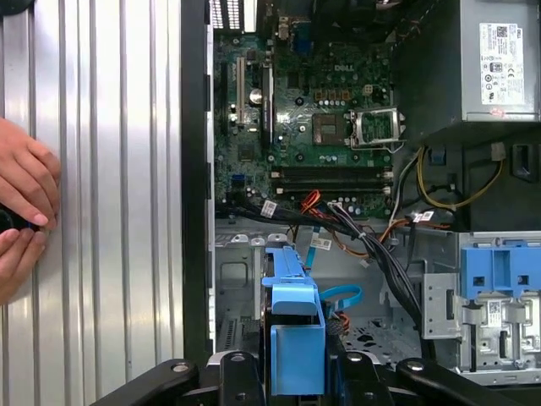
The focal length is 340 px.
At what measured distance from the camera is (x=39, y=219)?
1.292 ft

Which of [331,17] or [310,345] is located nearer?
[310,345]

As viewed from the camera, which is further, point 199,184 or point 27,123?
point 27,123

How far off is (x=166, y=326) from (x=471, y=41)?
0.481 metres

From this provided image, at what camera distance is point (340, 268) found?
46.5 cm

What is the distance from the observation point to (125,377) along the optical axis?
448 millimetres

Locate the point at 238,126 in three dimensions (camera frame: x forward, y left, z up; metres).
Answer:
(0.439, 0.039, 0.105)

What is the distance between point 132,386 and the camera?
3.69 inches

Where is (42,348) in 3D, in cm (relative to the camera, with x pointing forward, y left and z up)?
(44.3, 30.1, -18.9)

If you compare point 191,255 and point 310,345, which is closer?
point 310,345

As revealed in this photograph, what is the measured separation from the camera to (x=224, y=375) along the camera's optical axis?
9.9 cm

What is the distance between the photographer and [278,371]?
0.420 ft

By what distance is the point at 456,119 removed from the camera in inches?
12.68

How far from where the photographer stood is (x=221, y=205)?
0.416m

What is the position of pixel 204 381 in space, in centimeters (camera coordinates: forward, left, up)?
(10.5, 2.0, -5.5)

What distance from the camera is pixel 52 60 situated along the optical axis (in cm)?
44.5

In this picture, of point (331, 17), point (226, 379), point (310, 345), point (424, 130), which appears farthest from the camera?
point (424, 130)

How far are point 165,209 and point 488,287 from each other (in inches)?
14.90

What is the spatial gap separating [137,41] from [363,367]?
19.33 inches

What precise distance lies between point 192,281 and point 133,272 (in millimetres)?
208

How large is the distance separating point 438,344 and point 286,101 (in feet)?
1.089

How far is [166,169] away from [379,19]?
0.317m

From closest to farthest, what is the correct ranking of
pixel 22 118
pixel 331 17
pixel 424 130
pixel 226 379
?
1. pixel 226 379
2. pixel 331 17
3. pixel 424 130
4. pixel 22 118
